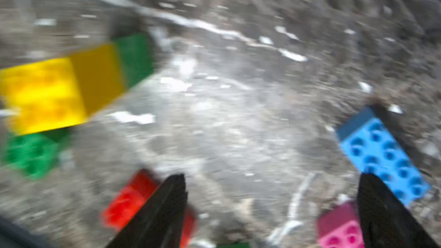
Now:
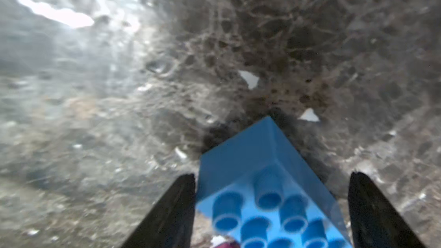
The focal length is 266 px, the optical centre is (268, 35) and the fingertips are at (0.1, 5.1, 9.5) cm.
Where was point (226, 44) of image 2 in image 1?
[355, 69]
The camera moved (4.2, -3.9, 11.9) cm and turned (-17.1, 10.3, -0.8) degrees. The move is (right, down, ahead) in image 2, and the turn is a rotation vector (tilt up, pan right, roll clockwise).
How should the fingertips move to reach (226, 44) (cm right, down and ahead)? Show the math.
Match in image 1: (355, 69)
Lens distortion: small
Corrected for the turn = (355, 69) rotated by (17.1, -10.3, 0.8) degrees = (305, -10)
Parallax in x = 305 − 226 = 79 px
Pixels from centre = 305 − 268 = 37 px
Depth = (focal length × move right − pixels from centre × move ahead) / parallax = (266 × 4.2 − 37 × 11.9) / 79 = (1117.2 − 440.3) / 79 = 676.9 / 79 = 8.6 cm
Right of the camera = (x − centre x) × depth / focal length = (226 − 268) × 8.6 / 266 = -1.4 cm
Down from the camera = (y − centre y) × depth / focal length = (44 − 35) × 8.6 / 266 = 0.3 cm
From the fingertips = (right, down, depth) − fingertips = (-1.4, 0.3, 8.6) − (0.1, 5.1, 9.5) = (-1.5, -4.8, -0.9) cm
Between the fingers? no
